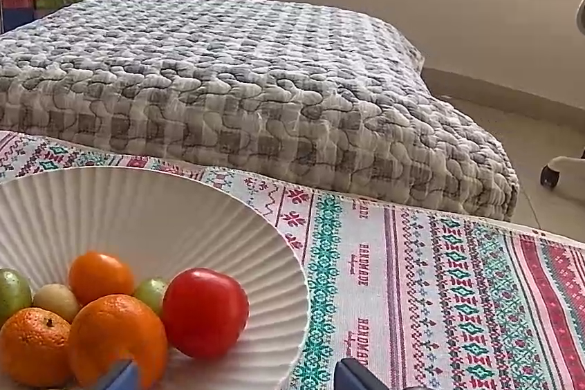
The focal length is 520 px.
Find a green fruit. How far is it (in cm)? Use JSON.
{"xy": [4, 294], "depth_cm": 22.2}
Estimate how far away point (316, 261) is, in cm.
31.4
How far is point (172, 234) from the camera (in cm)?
28.5
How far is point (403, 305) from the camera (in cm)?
28.8
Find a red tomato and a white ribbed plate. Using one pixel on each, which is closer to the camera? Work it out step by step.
Red tomato: at (205, 311), depth: about 20.8 cm
White ribbed plate: at (75, 223), depth: about 28.8 cm
Compare the depths: 20.8 < 28.8
Answer: red tomato
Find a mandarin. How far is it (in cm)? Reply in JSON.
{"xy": [34, 346], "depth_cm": 19.9}
